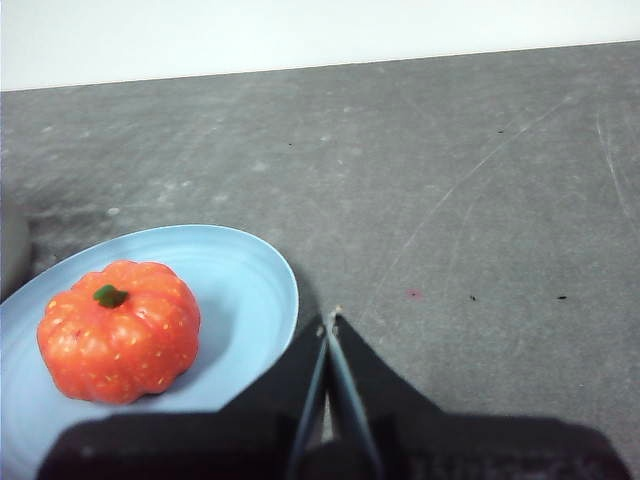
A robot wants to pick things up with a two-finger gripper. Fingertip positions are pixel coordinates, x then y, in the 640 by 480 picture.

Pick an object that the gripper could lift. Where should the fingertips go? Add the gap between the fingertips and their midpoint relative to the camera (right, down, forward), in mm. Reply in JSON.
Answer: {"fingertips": [[38, 376], [199, 289]], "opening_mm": 90, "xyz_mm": [-112, 50, 250]}

